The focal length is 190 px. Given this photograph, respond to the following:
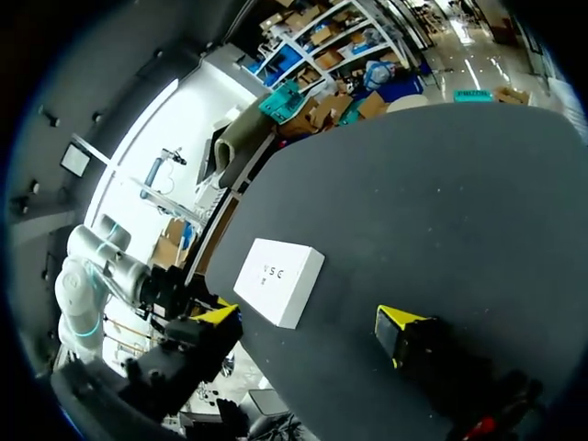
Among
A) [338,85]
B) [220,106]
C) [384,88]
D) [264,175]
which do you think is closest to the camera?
[264,175]

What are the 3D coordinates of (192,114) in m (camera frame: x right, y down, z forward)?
(-1.981, -2.091, 2.424)

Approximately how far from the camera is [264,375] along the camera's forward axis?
0.302 m

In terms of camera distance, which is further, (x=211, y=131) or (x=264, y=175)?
(x=211, y=131)

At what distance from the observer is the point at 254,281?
40.2 cm

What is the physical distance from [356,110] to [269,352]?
1.961 m

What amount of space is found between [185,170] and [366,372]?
11.101ft

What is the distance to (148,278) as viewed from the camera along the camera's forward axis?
27.0 cm

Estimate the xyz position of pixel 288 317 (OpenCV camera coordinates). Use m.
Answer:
(-0.031, 0.137, 0.298)

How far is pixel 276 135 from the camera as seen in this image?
2.127 m

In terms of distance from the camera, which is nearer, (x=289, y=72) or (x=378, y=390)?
(x=378, y=390)

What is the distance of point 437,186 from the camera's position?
24.9cm

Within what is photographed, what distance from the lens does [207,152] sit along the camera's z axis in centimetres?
261.0

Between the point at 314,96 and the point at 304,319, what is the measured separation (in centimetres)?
252.9

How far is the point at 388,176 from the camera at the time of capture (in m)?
0.333

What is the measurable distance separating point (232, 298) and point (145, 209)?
9.376ft

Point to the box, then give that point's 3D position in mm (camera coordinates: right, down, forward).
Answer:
(277,280), at (-52, 84, 342)

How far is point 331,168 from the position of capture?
0.482m
